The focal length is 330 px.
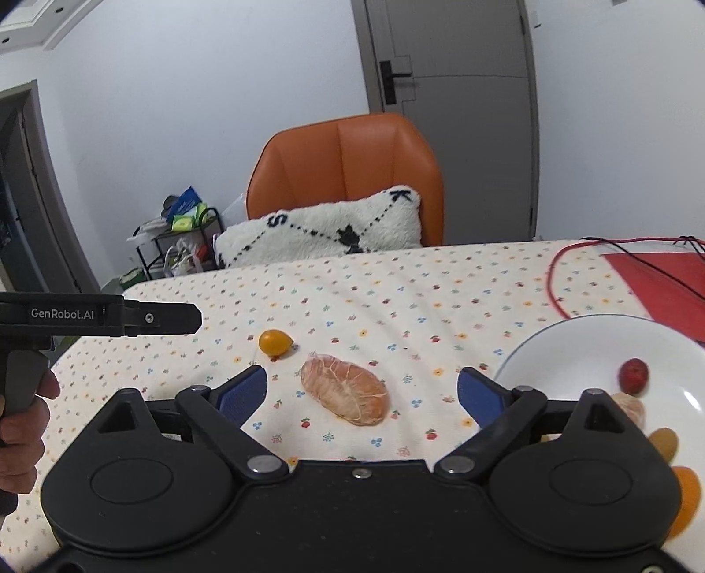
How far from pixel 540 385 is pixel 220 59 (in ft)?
6.588

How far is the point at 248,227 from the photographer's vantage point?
0.719 meters

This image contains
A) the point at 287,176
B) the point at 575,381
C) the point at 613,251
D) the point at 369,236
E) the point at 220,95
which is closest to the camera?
the point at 575,381

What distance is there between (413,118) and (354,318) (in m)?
1.504

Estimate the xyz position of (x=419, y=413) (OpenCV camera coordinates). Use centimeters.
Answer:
(3.9, 8.3, 21.0)

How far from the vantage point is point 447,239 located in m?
1.829

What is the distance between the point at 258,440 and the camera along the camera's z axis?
0.680ft

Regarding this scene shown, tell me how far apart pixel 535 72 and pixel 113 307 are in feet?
6.136

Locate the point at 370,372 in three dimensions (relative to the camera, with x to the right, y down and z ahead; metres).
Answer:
(0.007, 0.063, 0.249)

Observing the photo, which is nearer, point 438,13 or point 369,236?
point 369,236

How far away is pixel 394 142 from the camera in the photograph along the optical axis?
0.741 meters

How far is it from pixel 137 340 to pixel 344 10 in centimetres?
171.3

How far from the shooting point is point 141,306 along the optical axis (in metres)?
0.148

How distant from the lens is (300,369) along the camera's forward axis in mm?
265

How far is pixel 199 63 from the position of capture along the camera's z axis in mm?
1371

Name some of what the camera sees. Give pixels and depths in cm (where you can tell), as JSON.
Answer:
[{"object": "red fruit", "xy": [633, 375], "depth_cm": 16.3}, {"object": "red mat", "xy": [661, 278]}, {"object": "white plate", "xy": [573, 344], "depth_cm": 19.5}]

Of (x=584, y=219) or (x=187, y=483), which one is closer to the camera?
(x=187, y=483)

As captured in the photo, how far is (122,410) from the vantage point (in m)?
0.070
